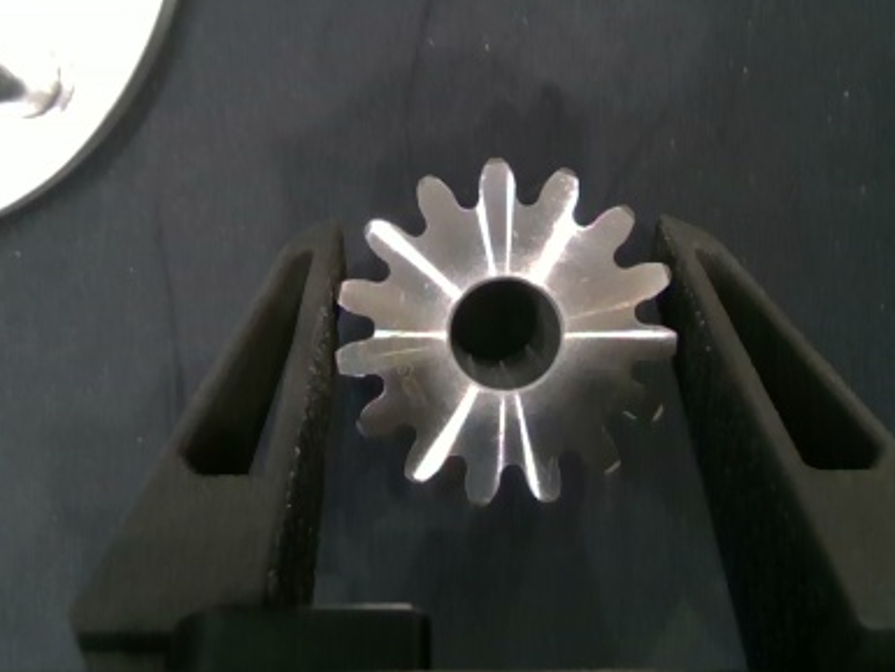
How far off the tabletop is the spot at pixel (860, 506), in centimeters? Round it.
Its height is 8 cm.

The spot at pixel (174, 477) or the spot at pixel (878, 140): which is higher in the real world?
It's the spot at pixel (174, 477).

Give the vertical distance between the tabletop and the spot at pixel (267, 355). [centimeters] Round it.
It's 6 cm up.

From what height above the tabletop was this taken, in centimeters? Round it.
The camera is at 15 cm.

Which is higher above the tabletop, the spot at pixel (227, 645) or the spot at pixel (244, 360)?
It's the spot at pixel (227, 645).

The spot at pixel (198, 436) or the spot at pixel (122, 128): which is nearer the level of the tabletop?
It's the spot at pixel (122, 128).

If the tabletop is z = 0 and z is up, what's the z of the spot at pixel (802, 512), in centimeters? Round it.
Its height is 8 cm.

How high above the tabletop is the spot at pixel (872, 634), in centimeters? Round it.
It's 9 cm up.

